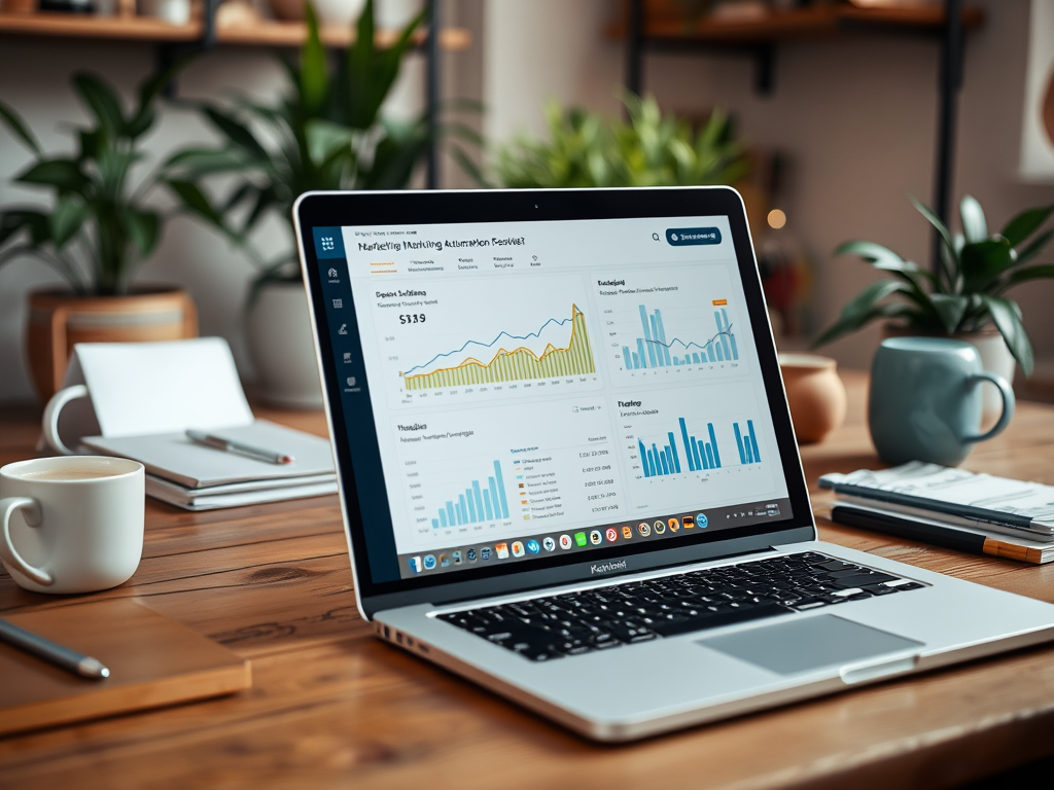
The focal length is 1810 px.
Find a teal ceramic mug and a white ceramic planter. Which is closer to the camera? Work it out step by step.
Teal ceramic mug: at (929, 400), depth ≈ 140.8 cm
White ceramic planter: at (283, 347), depth ≈ 178.4 cm
Depths: 140.8 < 178.4
Closer to the camera: teal ceramic mug
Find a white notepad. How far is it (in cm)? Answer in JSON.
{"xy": [220, 462], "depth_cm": 135.4}
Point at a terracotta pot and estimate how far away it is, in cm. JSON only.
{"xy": [99, 325], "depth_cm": 173.6}
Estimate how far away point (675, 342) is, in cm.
116.3
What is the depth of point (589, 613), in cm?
103.3
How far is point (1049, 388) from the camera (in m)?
2.06
